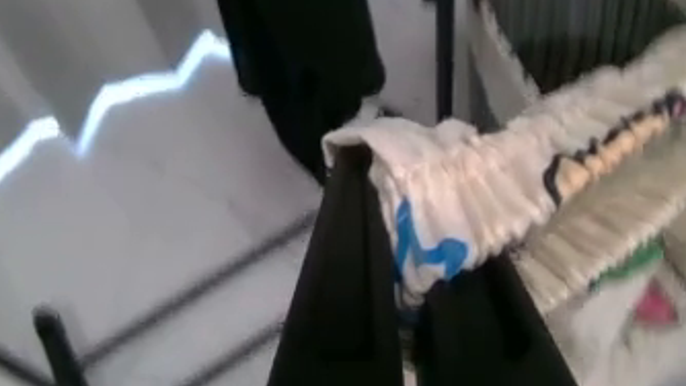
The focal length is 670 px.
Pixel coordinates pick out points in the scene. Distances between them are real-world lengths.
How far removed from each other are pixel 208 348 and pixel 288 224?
25.5cm

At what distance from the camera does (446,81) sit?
962 millimetres

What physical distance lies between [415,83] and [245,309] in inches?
22.04

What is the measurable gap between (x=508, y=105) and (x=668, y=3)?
1.189 ft

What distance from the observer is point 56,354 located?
1.081 meters

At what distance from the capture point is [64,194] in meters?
1.269

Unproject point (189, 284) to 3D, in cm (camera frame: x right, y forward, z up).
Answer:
(-26.5, 115.9, -15.8)

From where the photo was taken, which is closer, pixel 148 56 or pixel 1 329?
pixel 1 329

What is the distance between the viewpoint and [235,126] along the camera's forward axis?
1326 mm

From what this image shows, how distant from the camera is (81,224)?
1.235 meters

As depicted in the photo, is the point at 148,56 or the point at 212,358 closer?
the point at 212,358

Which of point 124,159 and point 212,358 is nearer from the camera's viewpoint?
point 212,358

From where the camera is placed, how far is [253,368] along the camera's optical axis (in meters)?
1.069

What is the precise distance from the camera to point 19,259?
47.51 inches

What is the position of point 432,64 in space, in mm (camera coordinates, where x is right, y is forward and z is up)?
(182, 1365, 263)

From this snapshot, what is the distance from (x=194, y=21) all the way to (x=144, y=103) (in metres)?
0.202

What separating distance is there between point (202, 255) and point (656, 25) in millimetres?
838

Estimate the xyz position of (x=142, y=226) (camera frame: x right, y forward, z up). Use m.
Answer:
(-0.368, 1.223, -0.062)

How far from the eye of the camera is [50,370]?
110.2 cm

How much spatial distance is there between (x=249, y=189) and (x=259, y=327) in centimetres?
27.2

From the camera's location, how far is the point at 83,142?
1.327 metres
